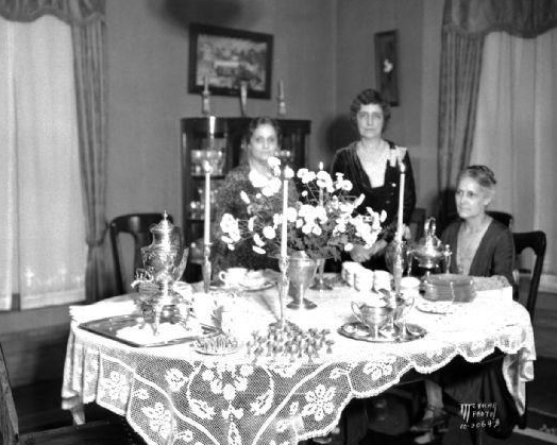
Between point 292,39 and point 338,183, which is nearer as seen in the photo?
point 338,183

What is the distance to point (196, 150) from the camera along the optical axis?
5.99m

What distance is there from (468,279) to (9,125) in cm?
325

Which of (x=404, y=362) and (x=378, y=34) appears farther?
(x=378, y=34)

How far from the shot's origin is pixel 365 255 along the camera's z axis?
4037 mm

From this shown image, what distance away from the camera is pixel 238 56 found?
21.1 ft

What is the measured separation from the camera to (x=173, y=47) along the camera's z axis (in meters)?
6.05

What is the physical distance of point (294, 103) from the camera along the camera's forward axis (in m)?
6.91

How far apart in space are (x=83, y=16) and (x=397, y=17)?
2520mm

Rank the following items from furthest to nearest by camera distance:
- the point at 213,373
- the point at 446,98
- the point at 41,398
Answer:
the point at 446,98 → the point at 41,398 → the point at 213,373

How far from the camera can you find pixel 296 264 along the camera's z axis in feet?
10.6

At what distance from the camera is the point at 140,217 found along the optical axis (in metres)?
4.77

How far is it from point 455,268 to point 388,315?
1376mm

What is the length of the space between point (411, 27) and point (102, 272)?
10.1 feet

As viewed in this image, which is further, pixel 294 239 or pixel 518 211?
pixel 518 211

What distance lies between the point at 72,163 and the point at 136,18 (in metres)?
1.20

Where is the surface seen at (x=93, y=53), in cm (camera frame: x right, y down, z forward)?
(-130, -119, 545)

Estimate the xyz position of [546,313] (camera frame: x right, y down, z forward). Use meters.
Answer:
(2.05, 0.70, 5.96)

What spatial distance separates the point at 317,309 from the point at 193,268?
8.60 ft

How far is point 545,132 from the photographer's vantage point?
5.85 m

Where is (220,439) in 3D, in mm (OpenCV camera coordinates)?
(-197, 739, 2659)

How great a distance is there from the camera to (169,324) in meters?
3.03

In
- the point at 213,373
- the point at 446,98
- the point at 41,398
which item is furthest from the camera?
the point at 446,98
